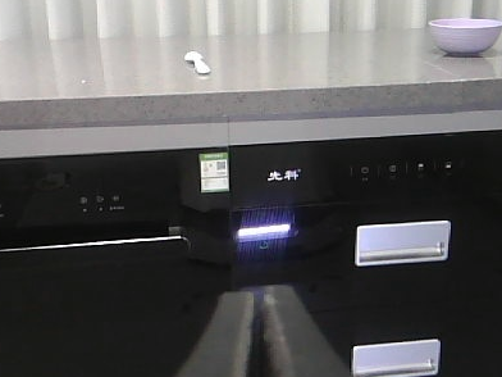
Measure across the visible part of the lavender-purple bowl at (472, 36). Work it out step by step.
Real span ≈ 11.2 cm
Edge pixels: (432, 36), (497, 36)
Apparent span = 497 - 432 = 65 px
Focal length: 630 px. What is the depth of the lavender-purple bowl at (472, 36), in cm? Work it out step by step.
Depth = focal length * real span / apparent span = 630 * 11.2 / 65 = 108.6 cm
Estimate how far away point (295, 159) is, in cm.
100.1
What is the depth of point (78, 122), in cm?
93.3
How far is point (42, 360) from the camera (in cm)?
105.0
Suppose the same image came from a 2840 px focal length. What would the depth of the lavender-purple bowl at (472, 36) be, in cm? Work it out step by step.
Depth = focal length * real span / apparent span = 2840 * 11.2 / 65 = 489.4 cm
